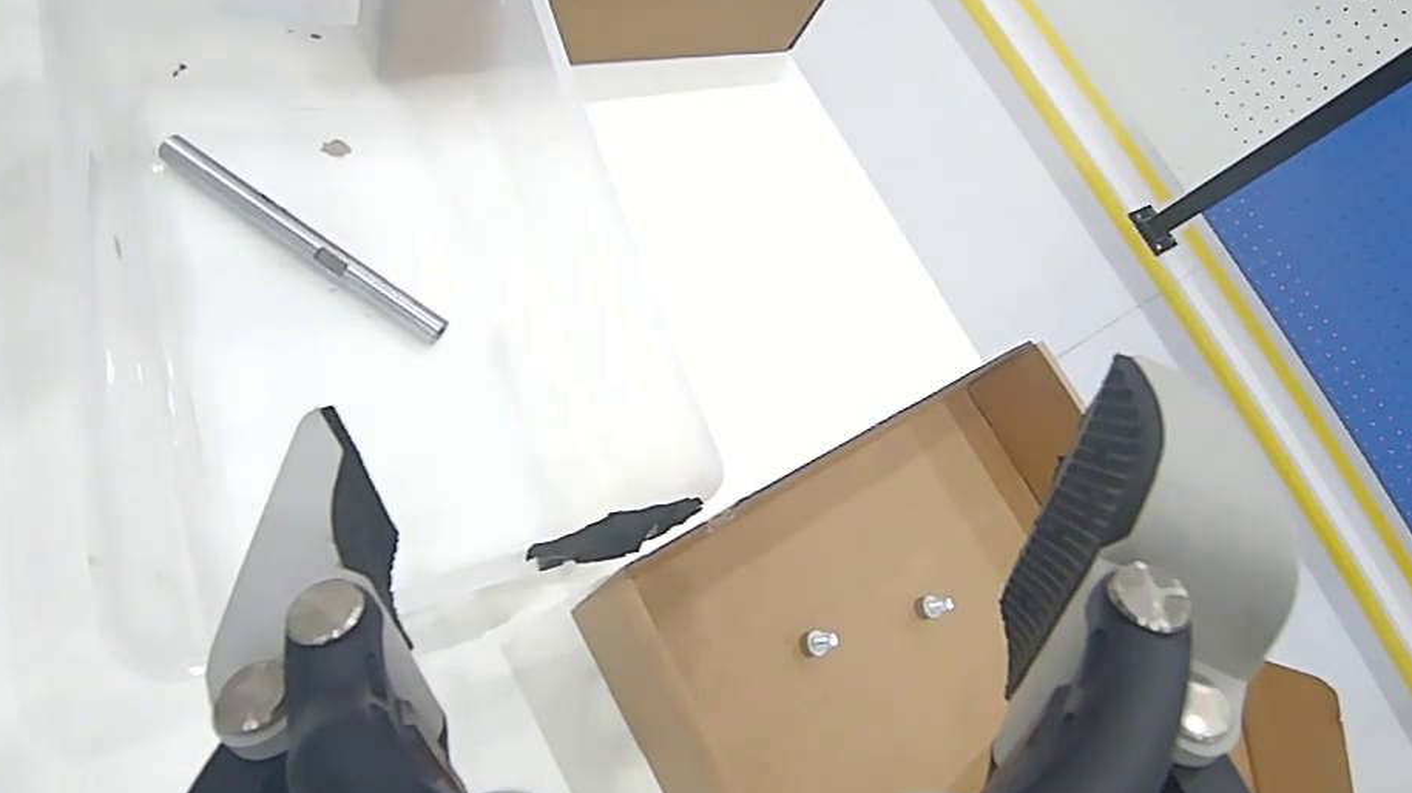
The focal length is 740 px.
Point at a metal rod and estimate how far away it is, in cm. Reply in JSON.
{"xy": [298, 236], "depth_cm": 34.5}
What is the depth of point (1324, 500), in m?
1.659
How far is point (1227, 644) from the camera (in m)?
0.078
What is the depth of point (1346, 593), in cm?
161.6
